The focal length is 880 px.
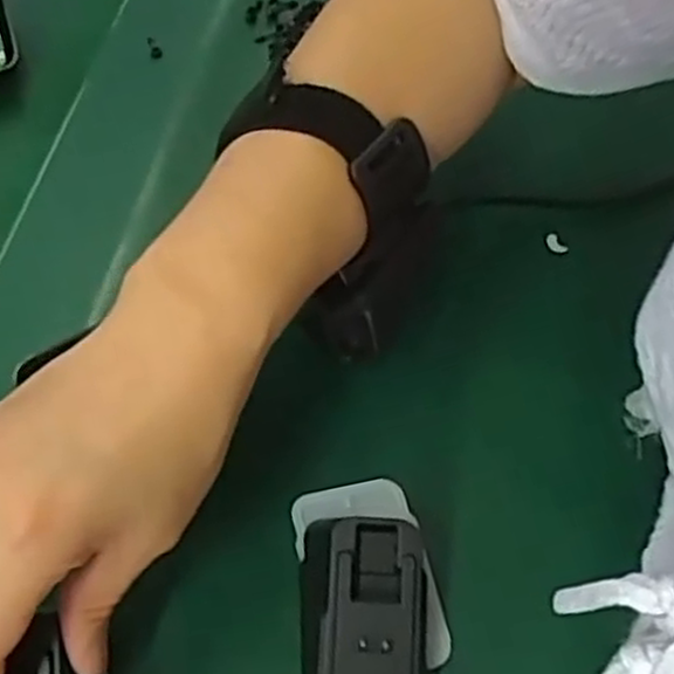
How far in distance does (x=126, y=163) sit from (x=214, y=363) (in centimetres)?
30.4

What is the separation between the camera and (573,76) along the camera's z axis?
0.330 metres

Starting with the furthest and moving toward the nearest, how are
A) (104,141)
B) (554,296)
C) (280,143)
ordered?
(104,141) > (554,296) > (280,143)

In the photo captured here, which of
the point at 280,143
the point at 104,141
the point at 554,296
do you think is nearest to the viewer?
the point at 280,143

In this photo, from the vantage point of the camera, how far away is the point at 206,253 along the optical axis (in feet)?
0.857

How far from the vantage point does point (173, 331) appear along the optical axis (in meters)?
0.253

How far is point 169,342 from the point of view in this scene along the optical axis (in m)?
0.251

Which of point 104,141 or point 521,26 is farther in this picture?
point 104,141

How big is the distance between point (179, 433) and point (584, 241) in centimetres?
24.5

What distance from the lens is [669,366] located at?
26.7 cm

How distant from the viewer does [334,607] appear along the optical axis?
0.295 metres

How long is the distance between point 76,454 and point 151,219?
0.219 m

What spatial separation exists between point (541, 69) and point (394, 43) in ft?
0.172

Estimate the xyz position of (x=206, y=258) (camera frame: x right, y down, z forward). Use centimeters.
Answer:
(-4.0, -2.4, 26.1)

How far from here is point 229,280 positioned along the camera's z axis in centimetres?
25.9

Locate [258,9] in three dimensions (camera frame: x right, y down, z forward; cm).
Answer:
(-4.3, -17.5, 46.7)

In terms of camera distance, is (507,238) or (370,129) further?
(507,238)

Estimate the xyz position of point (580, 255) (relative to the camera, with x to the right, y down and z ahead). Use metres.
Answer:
(0.108, -0.037, 0.418)

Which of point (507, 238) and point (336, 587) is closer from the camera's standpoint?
point (336, 587)

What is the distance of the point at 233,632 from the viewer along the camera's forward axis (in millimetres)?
311

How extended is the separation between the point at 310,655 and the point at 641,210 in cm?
26.0

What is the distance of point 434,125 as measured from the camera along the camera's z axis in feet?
1.085

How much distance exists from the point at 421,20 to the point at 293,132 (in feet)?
0.234
